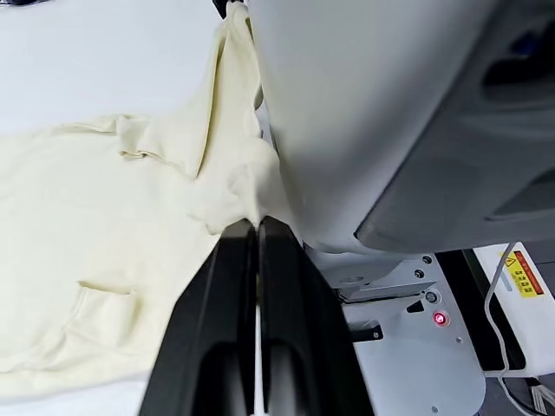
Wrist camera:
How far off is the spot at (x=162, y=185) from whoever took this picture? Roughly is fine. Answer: 0.27 metres
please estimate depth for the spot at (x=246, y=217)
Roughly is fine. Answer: 0.10 metres
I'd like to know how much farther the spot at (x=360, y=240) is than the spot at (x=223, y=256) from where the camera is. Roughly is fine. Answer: 0.04 metres
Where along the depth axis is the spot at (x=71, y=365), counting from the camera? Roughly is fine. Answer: 0.19 metres
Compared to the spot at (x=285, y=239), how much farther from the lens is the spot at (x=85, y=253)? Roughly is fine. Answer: 0.16 metres
